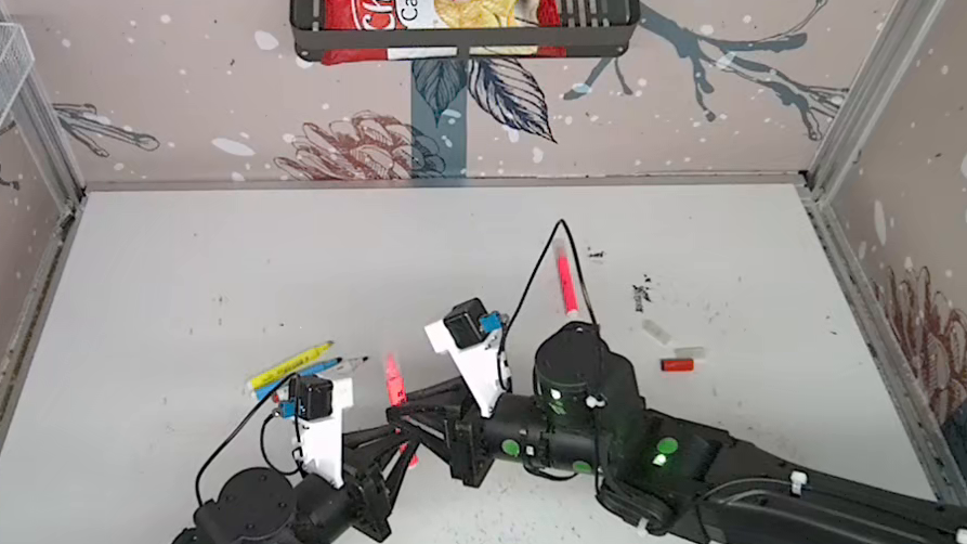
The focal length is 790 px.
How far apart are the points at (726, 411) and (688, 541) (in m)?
0.444
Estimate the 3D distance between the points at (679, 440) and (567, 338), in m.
0.111
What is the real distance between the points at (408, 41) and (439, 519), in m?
0.552
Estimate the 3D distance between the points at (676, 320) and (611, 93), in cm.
34.6
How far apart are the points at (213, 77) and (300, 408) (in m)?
0.652
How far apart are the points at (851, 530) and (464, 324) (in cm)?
29.7
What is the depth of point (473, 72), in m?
1.139
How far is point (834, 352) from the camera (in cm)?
104.6
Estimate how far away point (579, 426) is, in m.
0.595
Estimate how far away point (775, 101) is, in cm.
117.4
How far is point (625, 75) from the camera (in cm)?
114.2
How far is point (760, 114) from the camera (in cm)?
118.6
